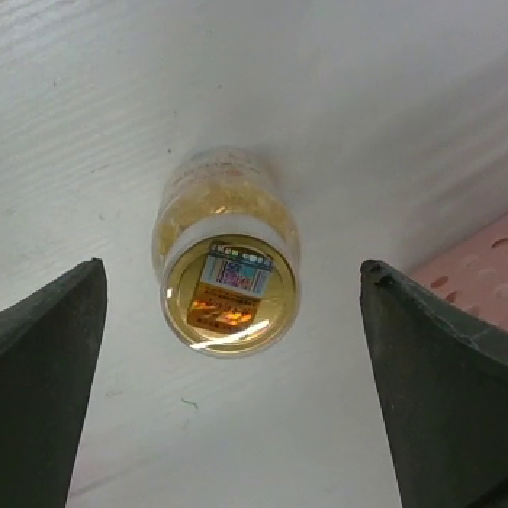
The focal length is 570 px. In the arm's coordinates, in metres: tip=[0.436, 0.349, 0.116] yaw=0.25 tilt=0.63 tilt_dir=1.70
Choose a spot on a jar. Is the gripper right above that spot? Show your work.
Jar: pixel (225, 235)
Going straight down, the gripper lands at: (231, 266)
Offset right in the picture ≈ -0.002 m
Offset up in the picture ≈ 0.008 m
Picture right, in the arm's axes = (cos(yaw), sin(yaw)) = (cos(0.25), sin(0.25)) = (0.969, 0.247)
Picture up, in the arm's axes = (-sin(yaw), cos(yaw)) = (-0.247, 0.969)
Move = offset right × picture right + offset up × picture up = -0.002 × (0.969, 0.247) + 0.008 × (-0.247, 0.969) = (-0.004, 0.007) m
Goal = tip + move = (0.436, 0.349) + (-0.004, 0.007) = (0.432, 0.356) m
Distance to move = √((-0.004)² + 0.007²) = 0.008 m
Lined up (within 0.02 m)? 0.008 < 0.02, so yes
